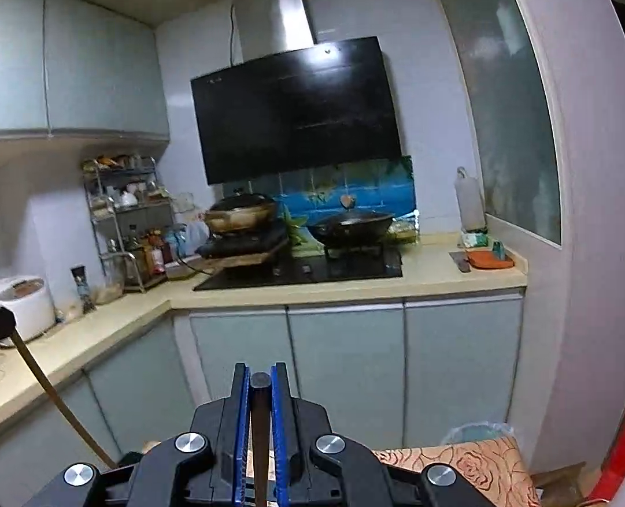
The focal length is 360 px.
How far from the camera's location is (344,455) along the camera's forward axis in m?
0.072

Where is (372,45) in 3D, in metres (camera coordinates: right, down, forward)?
(0.271, -0.848, 1.261)

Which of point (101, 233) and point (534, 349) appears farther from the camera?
point (101, 233)

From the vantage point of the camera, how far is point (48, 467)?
1.876 feet

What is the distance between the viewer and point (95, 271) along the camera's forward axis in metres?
1.290

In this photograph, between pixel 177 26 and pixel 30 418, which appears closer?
pixel 30 418

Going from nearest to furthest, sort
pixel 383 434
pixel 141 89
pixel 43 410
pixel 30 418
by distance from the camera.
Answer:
pixel 30 418
pixel 43 410
pixel 383 434
pixel 141 89

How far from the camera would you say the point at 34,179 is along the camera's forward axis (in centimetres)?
101.7

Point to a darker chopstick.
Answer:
(261, 465)

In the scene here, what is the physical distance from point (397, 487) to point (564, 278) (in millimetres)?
830

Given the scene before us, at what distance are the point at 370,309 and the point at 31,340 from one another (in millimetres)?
1114

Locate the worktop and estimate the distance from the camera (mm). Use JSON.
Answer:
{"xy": [483, 465], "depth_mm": 421}

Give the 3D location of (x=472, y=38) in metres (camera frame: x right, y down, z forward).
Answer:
(0.610, -0.790, 1.031)

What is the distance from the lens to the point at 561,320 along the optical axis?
684 millimetres

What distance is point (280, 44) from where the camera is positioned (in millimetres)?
1366

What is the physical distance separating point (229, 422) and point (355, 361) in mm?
1063

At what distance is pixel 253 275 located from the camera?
1308 mm

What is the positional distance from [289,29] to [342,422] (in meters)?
1.602

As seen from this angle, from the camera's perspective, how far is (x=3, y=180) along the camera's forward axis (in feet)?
3.240
